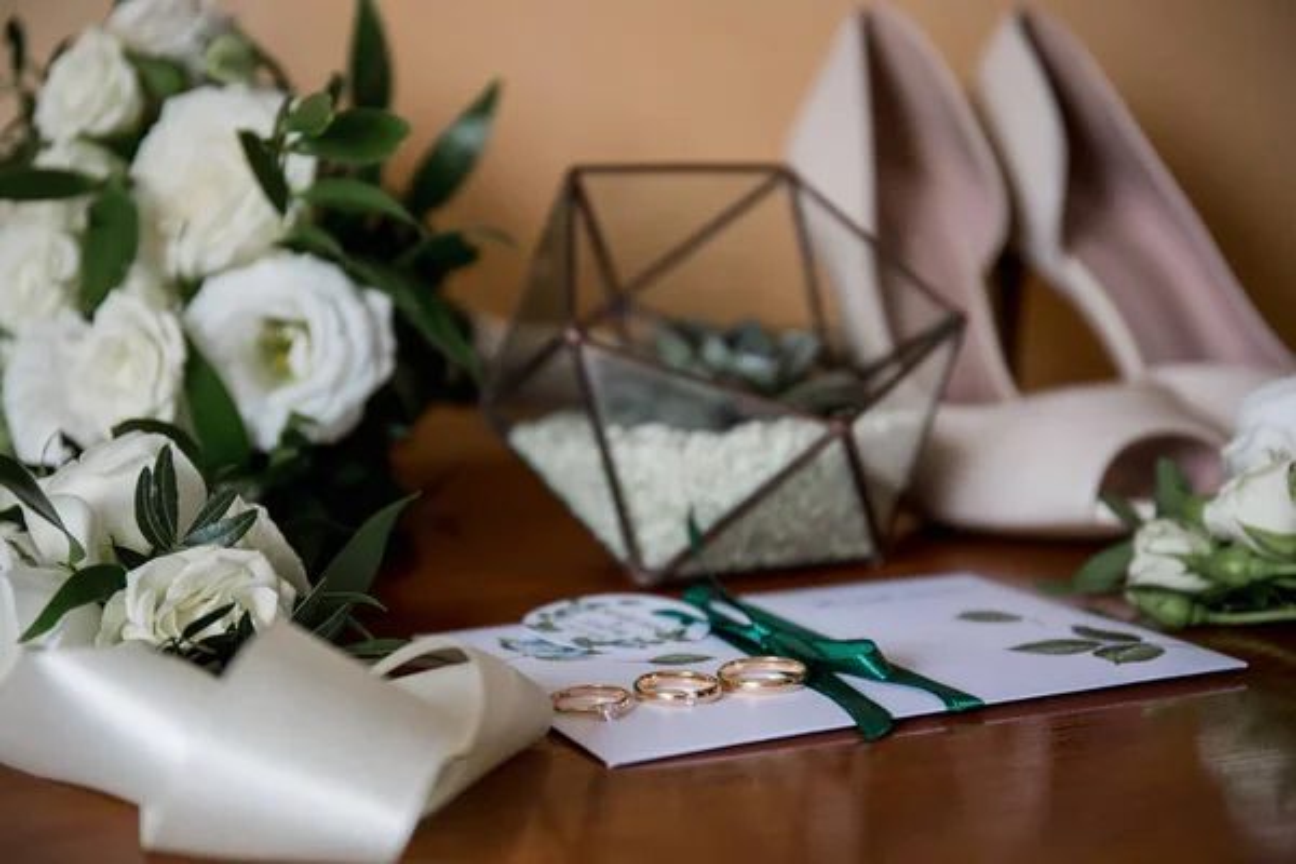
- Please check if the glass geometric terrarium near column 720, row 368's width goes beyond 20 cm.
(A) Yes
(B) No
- B
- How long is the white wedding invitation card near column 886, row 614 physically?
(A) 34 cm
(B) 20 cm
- B
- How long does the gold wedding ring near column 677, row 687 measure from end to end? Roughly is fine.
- 2 cm
